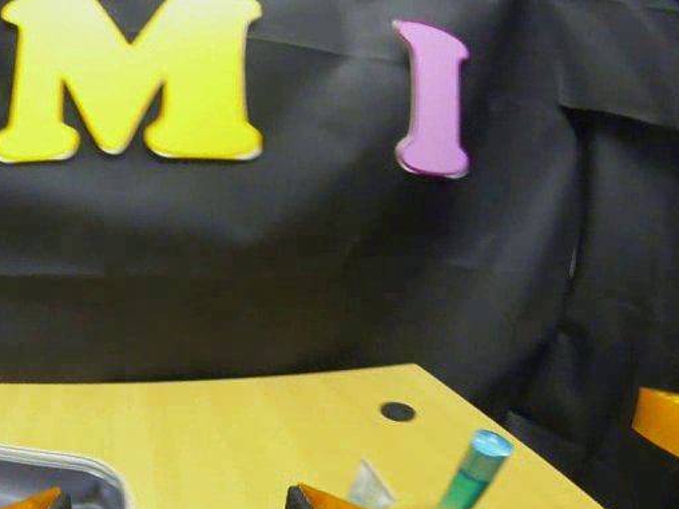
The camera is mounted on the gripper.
1. Say the depth of the surface at [345, 74]. Round it. Say it as you would aloud.
sixty centimetres
2. Which sits in front relative to the camera, the surface at [524, 302] or the surface at [161, 492]?
the surface at [161, 492]
3. What distance is the surface at [40, 358] from the camera at? Round it. Say it as you would aloud.
forty-five centimetres
4. Estimate, in the real 3D scene, the distance from the surface at [524, 302] to the surface at [353, 283]. Round it. Say it as you would aloud.
forty-five centimetres
